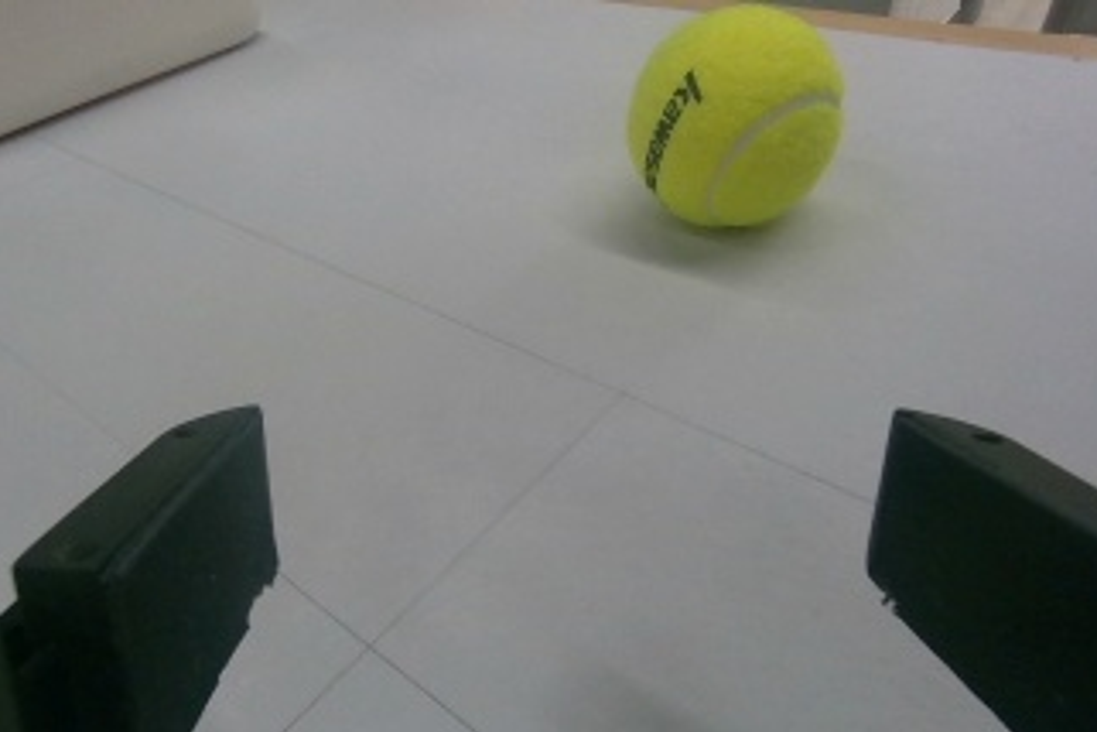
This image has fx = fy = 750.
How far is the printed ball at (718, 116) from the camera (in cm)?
22.3
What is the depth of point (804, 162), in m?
0.22
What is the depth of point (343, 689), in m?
0.14
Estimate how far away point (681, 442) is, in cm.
18.5
